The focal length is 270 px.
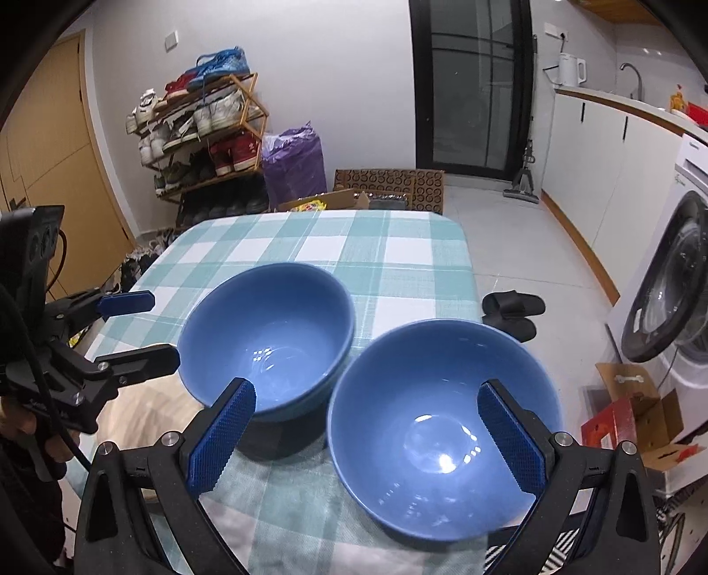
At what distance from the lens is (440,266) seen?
0.406 metres

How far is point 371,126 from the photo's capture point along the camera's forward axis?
0.988 metres

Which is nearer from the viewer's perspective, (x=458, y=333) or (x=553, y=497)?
(x=553, y=497)

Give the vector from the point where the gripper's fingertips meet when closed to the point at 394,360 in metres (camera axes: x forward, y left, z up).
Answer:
(0.092, -0.021, -0.009)

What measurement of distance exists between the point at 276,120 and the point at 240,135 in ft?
0.729

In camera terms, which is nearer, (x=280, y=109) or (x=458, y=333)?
(x=458, y=333)

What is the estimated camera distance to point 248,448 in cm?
23.0

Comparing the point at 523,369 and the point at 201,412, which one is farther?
the point at 523,369

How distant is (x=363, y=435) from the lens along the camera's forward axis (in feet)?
0.646

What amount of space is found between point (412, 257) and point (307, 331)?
0.215 meters

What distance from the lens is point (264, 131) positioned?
3.300 feet

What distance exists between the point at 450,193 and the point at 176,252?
1.619 m

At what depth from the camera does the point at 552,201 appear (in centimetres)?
141.8

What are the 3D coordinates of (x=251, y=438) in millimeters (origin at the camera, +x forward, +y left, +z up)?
(238, 119, -136)

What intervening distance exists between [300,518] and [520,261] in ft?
4.179

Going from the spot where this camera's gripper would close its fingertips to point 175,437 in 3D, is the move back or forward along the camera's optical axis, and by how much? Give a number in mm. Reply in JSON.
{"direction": "back", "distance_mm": 66}

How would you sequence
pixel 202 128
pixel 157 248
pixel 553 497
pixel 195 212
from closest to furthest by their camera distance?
1. pixel 553 497
2. pixel 202 128
3. pixel 195 212
4. pixel 157 248

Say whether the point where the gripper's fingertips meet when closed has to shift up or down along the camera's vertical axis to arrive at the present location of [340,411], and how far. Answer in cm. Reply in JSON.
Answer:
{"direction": "down", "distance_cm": 3.7}

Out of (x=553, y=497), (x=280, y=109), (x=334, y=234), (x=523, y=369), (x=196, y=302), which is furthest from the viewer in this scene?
(x=280, y=109)

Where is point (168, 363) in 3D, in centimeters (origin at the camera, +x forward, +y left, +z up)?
(12.4, 11.4, -3.3)

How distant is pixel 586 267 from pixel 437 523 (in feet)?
4.803

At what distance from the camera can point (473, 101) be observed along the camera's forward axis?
49.91 inches

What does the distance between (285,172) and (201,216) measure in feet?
1.869

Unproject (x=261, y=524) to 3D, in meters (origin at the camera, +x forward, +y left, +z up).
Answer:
(0.174, 0.097, -0.200)

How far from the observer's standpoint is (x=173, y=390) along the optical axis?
10.45 inches

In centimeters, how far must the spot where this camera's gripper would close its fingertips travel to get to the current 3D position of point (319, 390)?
7.4

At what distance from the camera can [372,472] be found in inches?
7.09
